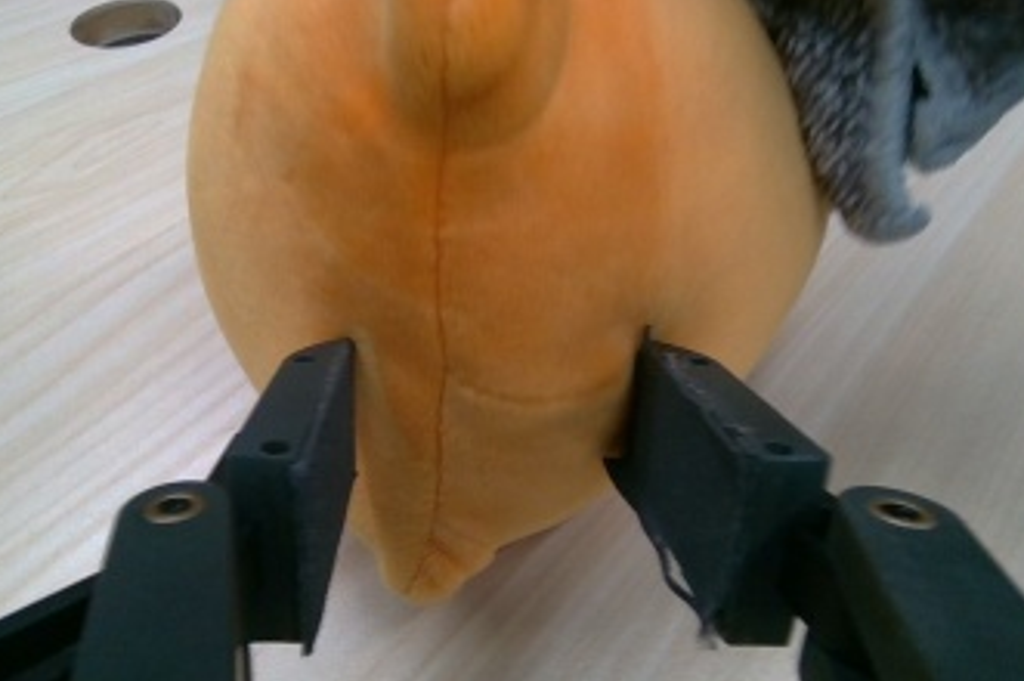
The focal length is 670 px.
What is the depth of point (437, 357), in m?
0.085
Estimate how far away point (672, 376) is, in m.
0.083
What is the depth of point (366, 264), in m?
0.082
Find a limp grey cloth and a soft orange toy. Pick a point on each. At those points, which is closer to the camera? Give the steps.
Limp grey cloth: at (911, 63), depth ≈ 10.1 cm
Soft orange toy: at (502, 184), depth ≈ 7.5 cm
Depths: 7.5 < 10.1
Closer to the camera: soft orange toy
